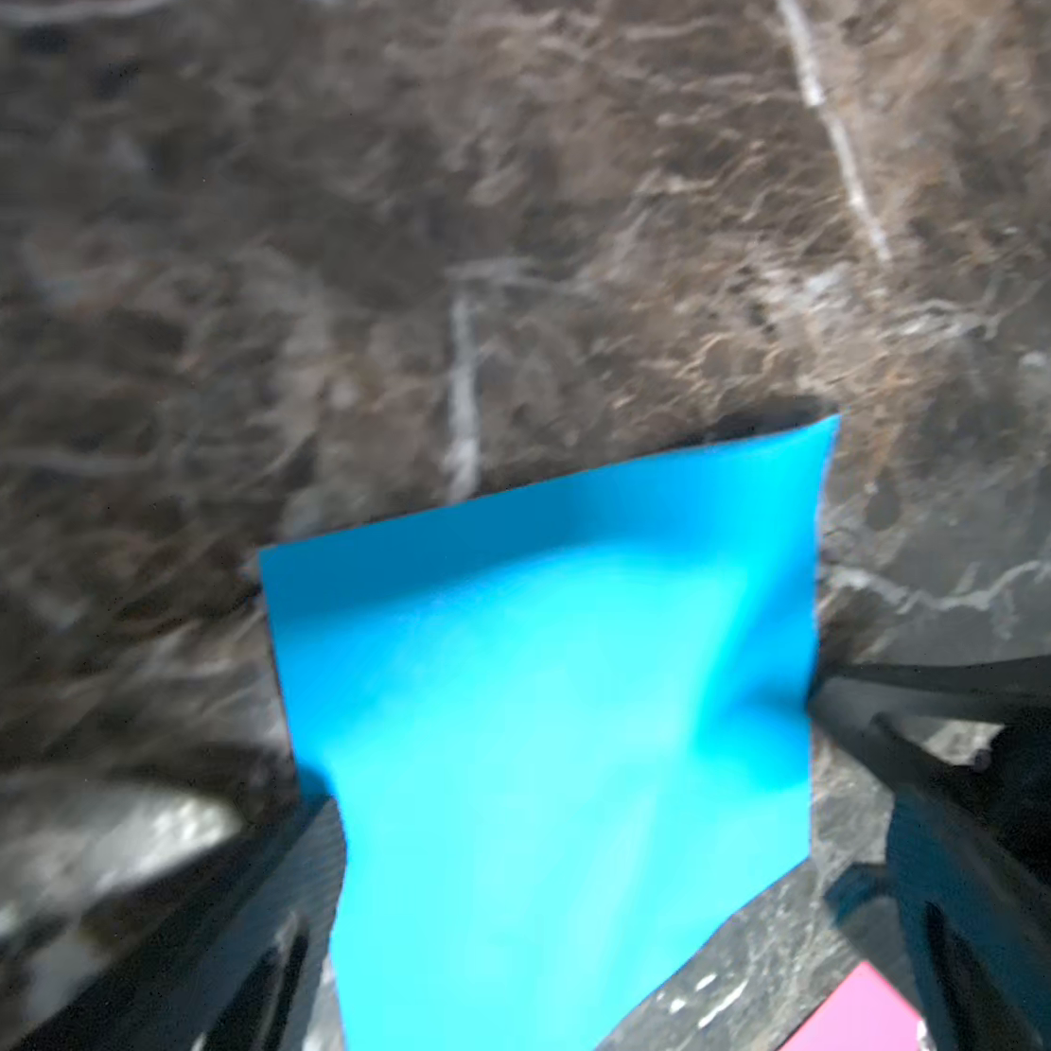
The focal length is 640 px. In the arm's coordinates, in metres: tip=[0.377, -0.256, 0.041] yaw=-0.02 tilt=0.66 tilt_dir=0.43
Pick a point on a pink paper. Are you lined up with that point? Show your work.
Pink paper: pixel (863, 997)
Where the gripper would land if it went straight down: (534, 744)
Offset right in the picture ≈ 0.121 m
Offset up in the picture ≈ -0.137 m
Picture right, in the arm's axes = (cos(yaw), sin(yaw)) = (cos(-0.02), sin(-0.02)) = (1.000, -0.020)
Picture up, in the arm's axes = (-sin(yaw), cos(yaw)) = (0.020, 1.000)
Move = offset right × picture right + offset up × picture up = 0.121 × (1.000, -0.020) + (-0.137) × (0.020, 1.000) = (0.118, -0.139) m
New position = tip + move = (0.377, -0.256) + (0.118, -0.139) = (0.495, -0.395) m
Distance to move = √(0.118² + (-0.139)²) = 0.182 m
Lined up (within 0.02 m)? 0.182 ≥ 0.02, so no
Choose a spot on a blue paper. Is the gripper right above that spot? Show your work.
Blue paper: pixel (547, 655)
Where the gripper would land if it went straight down: (534, 744)
Offset right in the picture ≈ 0.003 m
Offset up in the picture ≈ 0.015 m
Picture right, in the arm's axes = (cos(yaw), sin(yaw)) = (cos(-0.02), sin(-0.02)) = (1.000, -0.020)
Picture up, in the arm's axes = (-sin(yaw), cos(yaw)) = (0.020, 1.000)
Move = offset right × picture right + offset up × picture up = 0.003 × (1.000, -0.020) + 0.015 × (0.020, 1.000) = (0.003, 0.015) m
New position = tip + move = (0.377, -0.256) + (0.003, 0.015) = (0.380, -0.241) m
Distance to move = √(0.003² + 0.015²) = 0.015 m
Lined up (within 0.02 m)? 0.015 < 0.02, so yes
